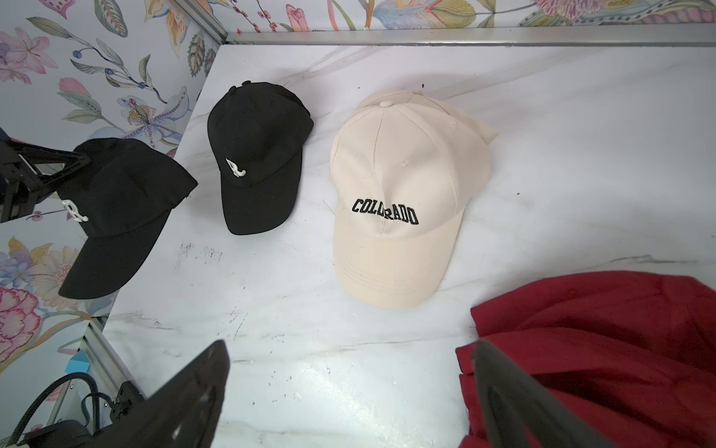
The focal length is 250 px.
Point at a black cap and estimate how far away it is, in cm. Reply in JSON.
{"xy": [259, 125], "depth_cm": 36.9}
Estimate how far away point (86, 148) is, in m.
0.368
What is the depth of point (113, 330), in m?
0.558
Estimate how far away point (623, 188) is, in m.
0.258
